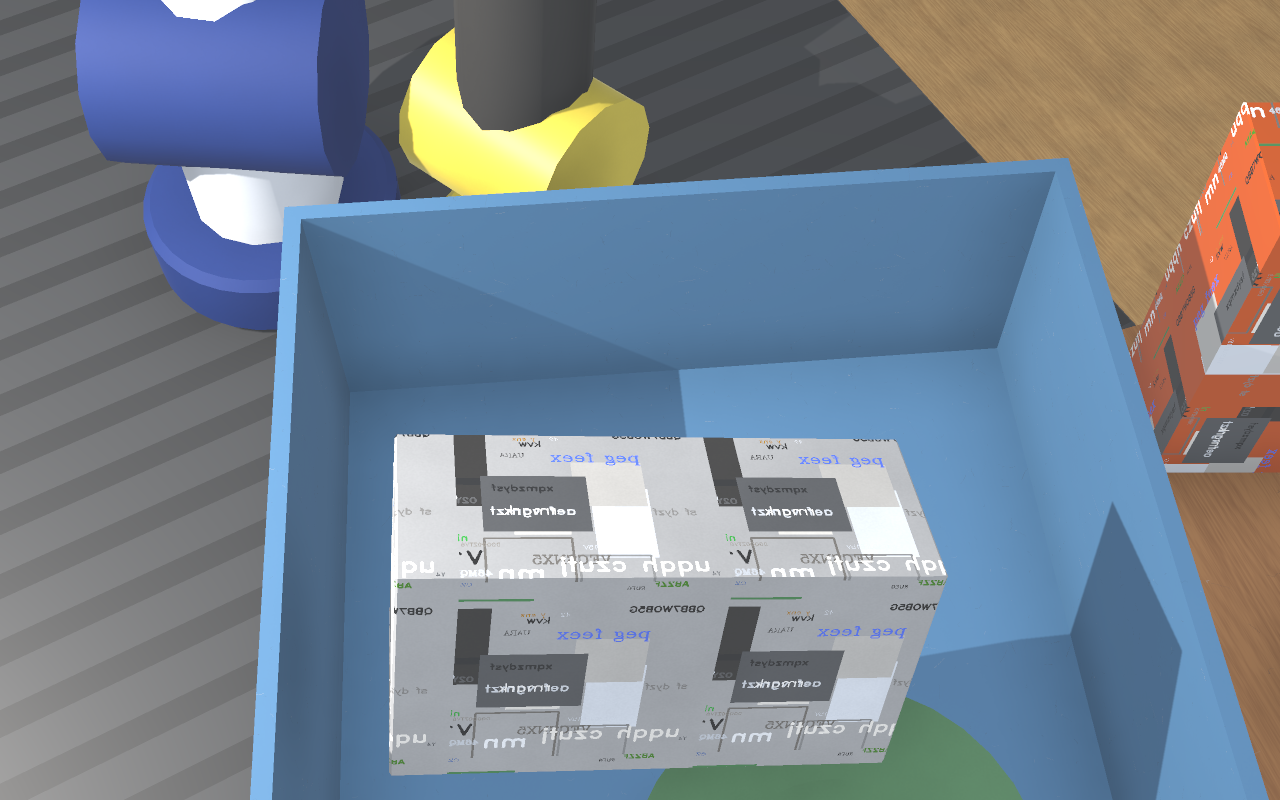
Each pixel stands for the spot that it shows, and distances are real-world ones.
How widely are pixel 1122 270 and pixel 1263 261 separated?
1312 mm

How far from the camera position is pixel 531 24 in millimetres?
561

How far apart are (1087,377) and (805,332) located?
136 millimetres

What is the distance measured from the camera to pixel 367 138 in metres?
0.72

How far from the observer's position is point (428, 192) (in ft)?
2.44

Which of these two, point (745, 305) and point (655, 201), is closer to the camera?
point (655, 201)

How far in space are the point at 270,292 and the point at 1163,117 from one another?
1.53 meters

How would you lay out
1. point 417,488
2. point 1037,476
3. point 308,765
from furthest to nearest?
point 1037,476 > point 308,765 > point 417,488

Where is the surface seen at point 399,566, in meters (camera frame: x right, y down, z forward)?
(-0.069, 0.048, 0.446)

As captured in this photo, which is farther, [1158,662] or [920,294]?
[920,294]

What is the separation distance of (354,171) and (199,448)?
144mm

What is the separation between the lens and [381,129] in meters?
0.77

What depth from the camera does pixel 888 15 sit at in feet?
6.68

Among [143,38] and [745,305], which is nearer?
[143,38]

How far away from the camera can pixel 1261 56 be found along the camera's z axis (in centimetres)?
199.3

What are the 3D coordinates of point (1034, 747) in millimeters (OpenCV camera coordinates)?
(150, 132, 589)

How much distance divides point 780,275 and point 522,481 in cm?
19.5

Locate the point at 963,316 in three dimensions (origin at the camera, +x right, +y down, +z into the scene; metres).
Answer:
(0.140, -0.036, 0.668)

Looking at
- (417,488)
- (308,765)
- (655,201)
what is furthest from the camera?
(655,201)

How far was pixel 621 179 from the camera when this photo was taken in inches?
25.40

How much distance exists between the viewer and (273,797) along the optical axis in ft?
1.51

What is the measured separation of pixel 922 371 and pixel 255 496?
0.962 feet

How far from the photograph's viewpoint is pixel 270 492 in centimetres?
51.5
